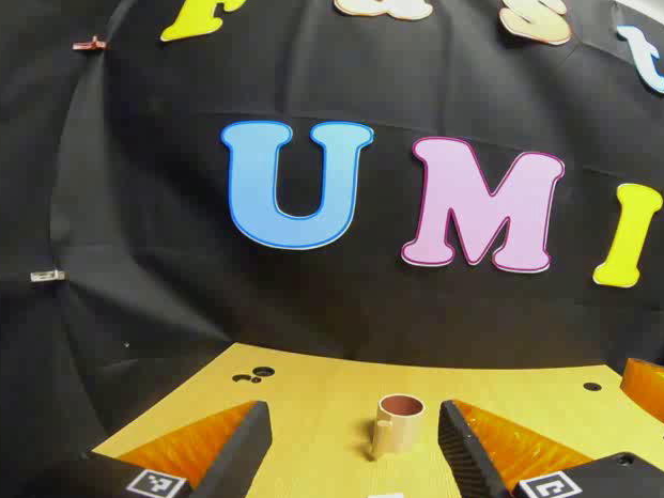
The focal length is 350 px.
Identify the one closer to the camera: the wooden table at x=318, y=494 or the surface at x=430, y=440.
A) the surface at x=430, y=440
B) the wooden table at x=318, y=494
B) the wooden table at x=318, y=494
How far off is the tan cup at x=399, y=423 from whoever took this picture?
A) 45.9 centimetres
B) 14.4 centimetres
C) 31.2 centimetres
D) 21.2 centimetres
A) 45.9 centimetres
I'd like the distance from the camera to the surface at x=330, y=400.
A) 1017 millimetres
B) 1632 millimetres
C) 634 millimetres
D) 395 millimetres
C) 634 millimetres
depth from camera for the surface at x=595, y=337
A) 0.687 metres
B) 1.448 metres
A) 0.687 metres
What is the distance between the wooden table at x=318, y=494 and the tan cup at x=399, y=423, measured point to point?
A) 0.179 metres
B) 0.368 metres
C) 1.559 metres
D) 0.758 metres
A) 0.179 metres
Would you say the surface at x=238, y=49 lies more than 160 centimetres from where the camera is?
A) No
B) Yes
A) No
